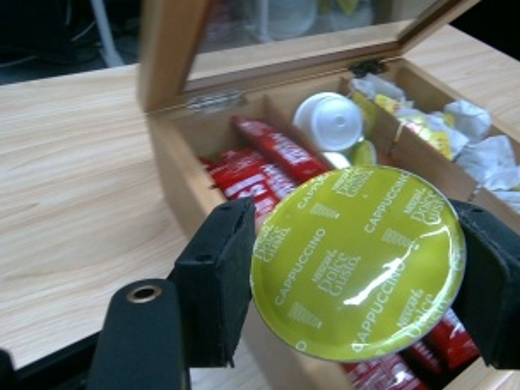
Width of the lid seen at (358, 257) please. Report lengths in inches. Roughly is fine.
2 inches
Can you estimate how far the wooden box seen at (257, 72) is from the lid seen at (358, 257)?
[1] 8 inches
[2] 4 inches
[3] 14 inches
1
